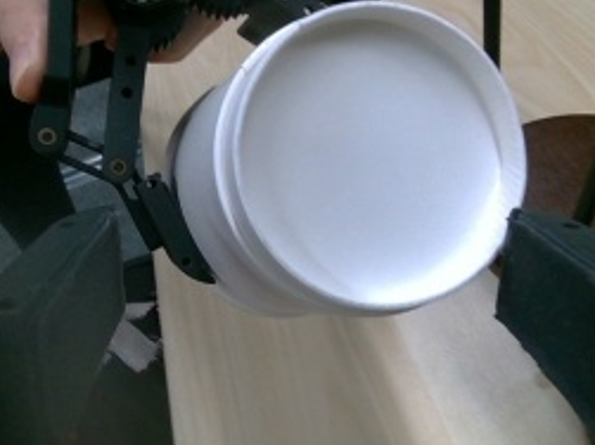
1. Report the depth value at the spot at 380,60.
10.5 cm
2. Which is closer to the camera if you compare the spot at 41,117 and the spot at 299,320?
the spot at 41,117
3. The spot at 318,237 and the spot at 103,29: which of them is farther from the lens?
the spot at 103,29
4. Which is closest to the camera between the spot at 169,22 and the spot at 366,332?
the spot at 169,22
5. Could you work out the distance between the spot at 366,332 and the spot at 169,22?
15.3 cm
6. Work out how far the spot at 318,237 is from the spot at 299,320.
14.8 cm
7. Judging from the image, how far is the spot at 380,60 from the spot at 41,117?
10.2 cm
